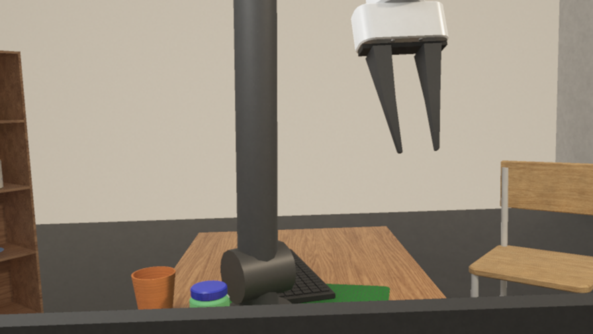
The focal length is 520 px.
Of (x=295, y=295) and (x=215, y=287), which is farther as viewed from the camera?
(x=295, y=295)

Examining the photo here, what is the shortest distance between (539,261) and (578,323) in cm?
202.3

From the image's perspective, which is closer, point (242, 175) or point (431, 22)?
point (431, 22)

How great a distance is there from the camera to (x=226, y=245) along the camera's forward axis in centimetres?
153.4

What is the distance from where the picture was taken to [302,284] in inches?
44.01

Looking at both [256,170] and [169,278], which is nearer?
[256,170]

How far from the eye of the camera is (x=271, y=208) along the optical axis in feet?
2.960

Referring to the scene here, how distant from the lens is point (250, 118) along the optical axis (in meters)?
0.866

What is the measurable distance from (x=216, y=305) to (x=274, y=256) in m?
0.161

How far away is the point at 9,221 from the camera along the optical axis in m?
2.316

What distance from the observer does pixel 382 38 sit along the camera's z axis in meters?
0.602

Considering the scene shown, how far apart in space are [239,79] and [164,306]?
440mm

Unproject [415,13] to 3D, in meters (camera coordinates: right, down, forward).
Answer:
(0.139, -0.179, 0.613)

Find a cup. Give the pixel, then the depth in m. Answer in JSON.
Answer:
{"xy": [154, 288], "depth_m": 0.949}

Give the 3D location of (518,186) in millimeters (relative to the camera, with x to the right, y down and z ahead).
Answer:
(987, 87, 2328)

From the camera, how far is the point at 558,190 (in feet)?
7.313

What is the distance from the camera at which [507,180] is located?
235.1 centimetres

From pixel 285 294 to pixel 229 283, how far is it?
0.172 meters
